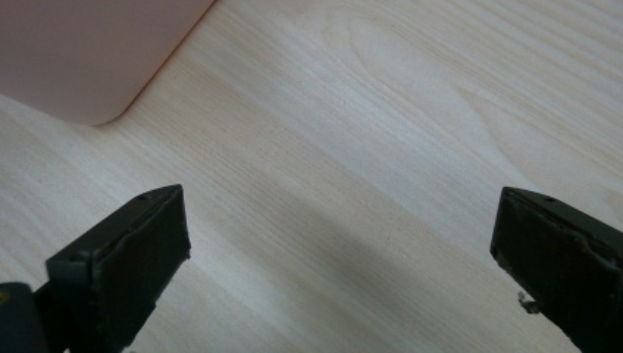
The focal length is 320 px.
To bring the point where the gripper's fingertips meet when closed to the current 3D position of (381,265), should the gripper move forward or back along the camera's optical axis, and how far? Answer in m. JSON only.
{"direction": "forward", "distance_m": 0.037}

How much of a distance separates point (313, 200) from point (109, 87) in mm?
108

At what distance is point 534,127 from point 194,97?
175 mm

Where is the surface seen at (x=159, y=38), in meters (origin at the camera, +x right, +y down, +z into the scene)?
(-0.075, -0.067, 0.156)

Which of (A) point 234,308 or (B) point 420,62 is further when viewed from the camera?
(B) point 420,62

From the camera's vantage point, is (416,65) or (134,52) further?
(416,65)

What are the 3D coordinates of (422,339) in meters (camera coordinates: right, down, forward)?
(0.050, 0.073, 0.143)

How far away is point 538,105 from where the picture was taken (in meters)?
0.164

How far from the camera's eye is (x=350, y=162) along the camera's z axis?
15.9 centimetres

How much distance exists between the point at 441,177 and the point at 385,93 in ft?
0.168

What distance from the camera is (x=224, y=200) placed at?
15.6 centimetres

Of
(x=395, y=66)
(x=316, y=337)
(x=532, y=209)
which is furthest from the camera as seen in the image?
(x=395, y=66)

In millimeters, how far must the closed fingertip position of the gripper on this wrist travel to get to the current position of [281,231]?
51

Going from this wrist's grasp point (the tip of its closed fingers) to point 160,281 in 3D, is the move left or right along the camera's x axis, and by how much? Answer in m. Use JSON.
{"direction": "left", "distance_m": 0.045}

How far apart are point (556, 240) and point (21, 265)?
21.0 cm

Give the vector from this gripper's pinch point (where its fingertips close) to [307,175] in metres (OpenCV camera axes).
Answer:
(-0.010, -0.007, 0.046)

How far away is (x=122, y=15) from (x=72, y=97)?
0.134 ft

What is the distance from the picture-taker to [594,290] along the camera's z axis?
62 millimetres

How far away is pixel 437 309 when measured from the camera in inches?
5.71

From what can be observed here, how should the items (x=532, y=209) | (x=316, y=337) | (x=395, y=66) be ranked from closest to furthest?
(x=532, y=209)
(x=316, y=337)
(x=395, y=66)

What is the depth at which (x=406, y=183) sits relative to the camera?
0.157 metres

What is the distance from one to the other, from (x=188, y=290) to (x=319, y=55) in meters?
0.135

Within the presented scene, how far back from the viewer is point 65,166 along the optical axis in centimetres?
16.0

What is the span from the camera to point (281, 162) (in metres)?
0.159

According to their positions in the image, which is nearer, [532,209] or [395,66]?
[532,209]

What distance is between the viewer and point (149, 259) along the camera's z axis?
7.0 cm

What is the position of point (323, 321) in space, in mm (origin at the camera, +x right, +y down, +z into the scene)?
(6, 66, 145)
